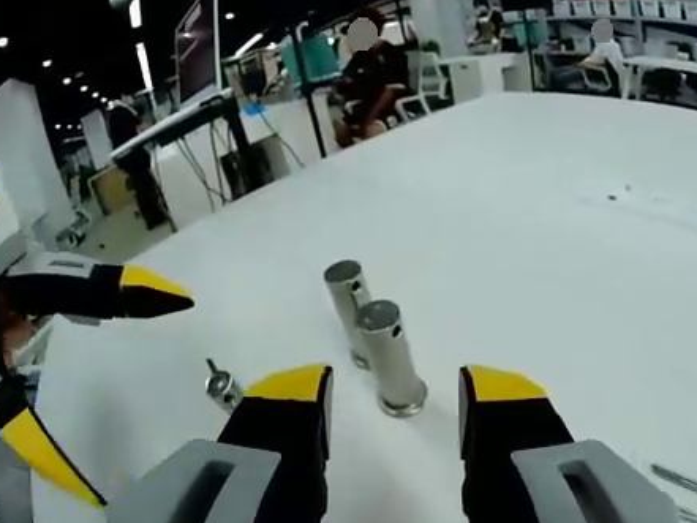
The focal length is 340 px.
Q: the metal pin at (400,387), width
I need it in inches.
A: around 0.7in
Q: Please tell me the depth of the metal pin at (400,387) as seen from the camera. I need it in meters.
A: around 0.140m
